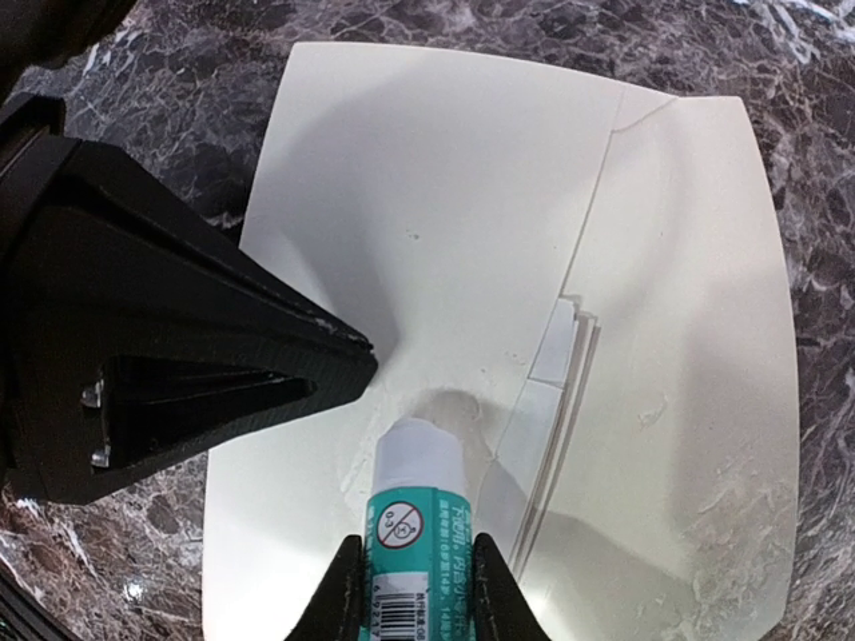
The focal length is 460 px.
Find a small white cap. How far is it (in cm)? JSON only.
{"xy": [420, 454], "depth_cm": 9.5}
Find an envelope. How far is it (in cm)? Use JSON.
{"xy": [444, 192], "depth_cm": 11.0}
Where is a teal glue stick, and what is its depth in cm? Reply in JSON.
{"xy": [420, 517], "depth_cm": 8.3}
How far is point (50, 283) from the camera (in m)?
0.047
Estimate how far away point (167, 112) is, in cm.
13.1
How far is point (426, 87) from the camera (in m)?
0.110
